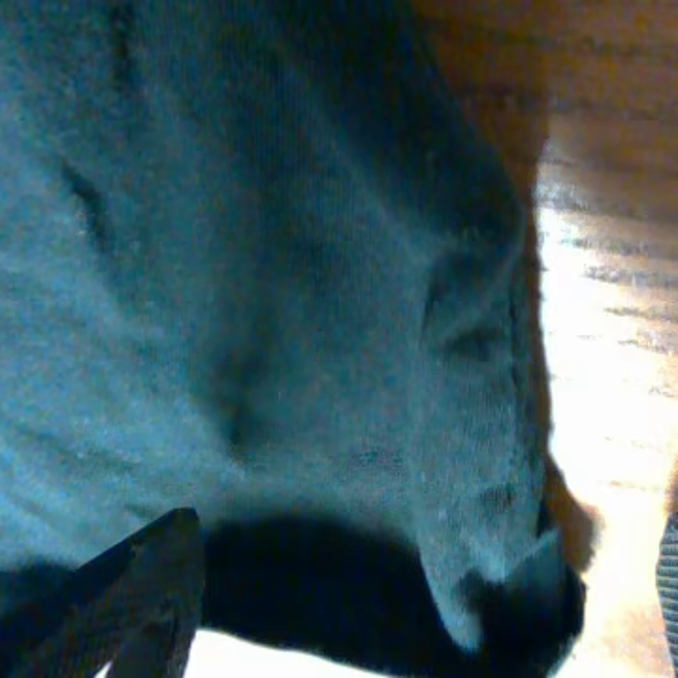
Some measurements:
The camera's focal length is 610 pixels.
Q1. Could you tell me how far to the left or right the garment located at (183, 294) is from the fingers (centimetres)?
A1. 3.4 centimetres left

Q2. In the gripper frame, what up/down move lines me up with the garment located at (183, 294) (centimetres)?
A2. 4.2 centimetres up

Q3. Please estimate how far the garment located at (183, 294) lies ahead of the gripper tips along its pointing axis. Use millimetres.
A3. About 6 millimetres

